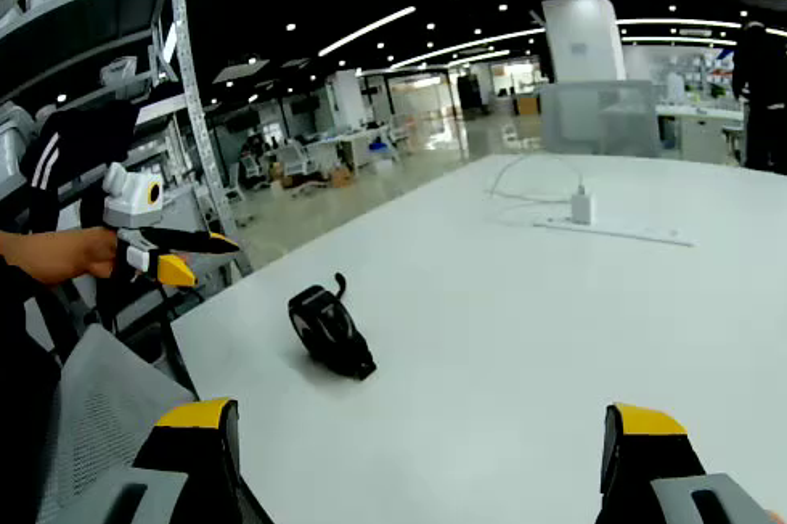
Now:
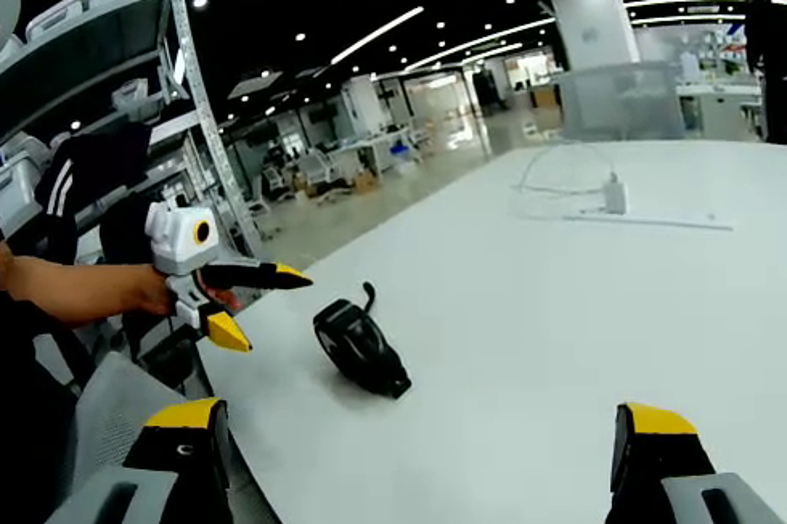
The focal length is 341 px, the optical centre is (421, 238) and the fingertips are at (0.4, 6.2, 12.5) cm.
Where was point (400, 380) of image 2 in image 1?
[366, 363]
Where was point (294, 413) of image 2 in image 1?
[264, 389]
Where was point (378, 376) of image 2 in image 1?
[345, 359]
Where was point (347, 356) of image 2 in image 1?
[319, 338]
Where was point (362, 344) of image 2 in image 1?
[332, 328]
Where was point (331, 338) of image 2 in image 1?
[305, 320]
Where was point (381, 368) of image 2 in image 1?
[349, 351]
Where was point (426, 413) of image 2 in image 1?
[395, 401]
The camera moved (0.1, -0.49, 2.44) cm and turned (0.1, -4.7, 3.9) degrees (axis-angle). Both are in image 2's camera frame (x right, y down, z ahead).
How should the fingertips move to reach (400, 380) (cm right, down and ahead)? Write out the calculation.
Match in image 1: (366, 363)
Lens distortion: too large to triangulate
Depth by eye ≈ 30.5 cm
Right of the camera ≈ -1.9 cm
Down from the camera ≈ 13.5 cm
Offset = (right, down, depth) − fingertips = (-1.9, 13.5, 30.5) − (0.4, 6.2, 12.5) = (-2.3, 7.3, 18.0) cm
If I closed now, would that point be between the fingertips? no
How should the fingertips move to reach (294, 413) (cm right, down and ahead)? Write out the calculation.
Match in image 1: (264, 389)
Lens distortion: too large to triangulate
Depth by eye ≈ 31.0 cm
Right of the camera ≈ -13.4 cm
Down from the camera ≈ 18.5 cm
Offset = (right, down, depth) − fingertips = (-13.4, 18.5, 31.0) − (0.4, 6.2, 12.5) = (-13.8, 12.3, 18.5) cm
If I closed now, would that point be between the fingertips? no
